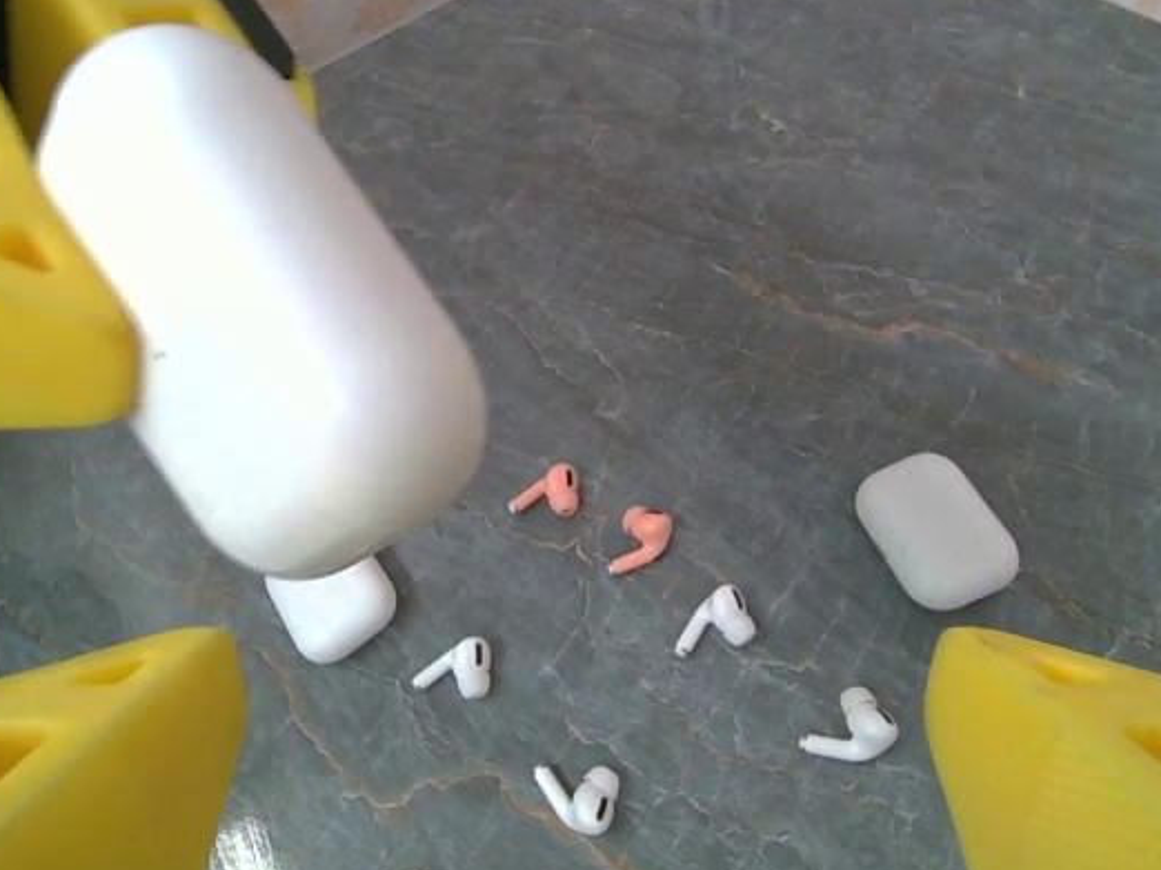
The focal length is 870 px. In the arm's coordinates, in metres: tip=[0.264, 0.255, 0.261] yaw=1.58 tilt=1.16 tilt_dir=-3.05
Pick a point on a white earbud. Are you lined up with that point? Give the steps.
White earbud: pixel (872, 728)
Where the gripper would land, going straight down: below the image
Error right in the image: about 0.058 m
Error up in the image: about 0.055 m
Image right, in the arm's axes = (cos(yaw), sin(yaw)) = (cos(1.58), sin(1.58)) = (-0.009, 1.000)
Image up, in the arm's axes = (-sin(yaw), cos(yaw)) = (-1.000, -0.009)
Move = error right * image right + error up * image up = 0.058 * (-0.009, 1.000) + 0.055 * (-1.000, -0.009) = (-0.056, 0.058) m
Target = tip + move = (0.264, 0.255) + (-0.056, 0.058) = (0.208, 0.313) m
Distance to move = sqrt((-0.056)^2 + 0.058^2) = 0.081 m
Lined up (within 0.02 m)? 0.081 >= 0.02, so no
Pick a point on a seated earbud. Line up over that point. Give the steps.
Seated earbud: pixel (468, 659)
Where the gripper would land, going straight down: below the image
Error right in the image: about -0.088 m
Error up in the image: about 0.089 m
Image right, in the arm's axes = (cos(yaw), sin(yaw)) = (cos(1.58), sin(1.58)) = (-0.009, 1.000)
Image up, in the arm's axes = (-sin(yaw), cos(yaw)) = (-1.000, -0.009)
Move = error right * image right + error up * image up = -0.088 * (-0.009, 1.000) + 0.089 * (-1.000, -0.009) = (-0.088, -0.089) m
Target = tip + move = (0.264, 0.255) + (-0.088, -0.089) = (0.176, 0.166) m
Distance to move = sqrt((-0.088)^2 + (-0.089)^2) = 0.125 m
Lined up to begin with (within 0.02 m)? 0.125 >= 0.02, so no
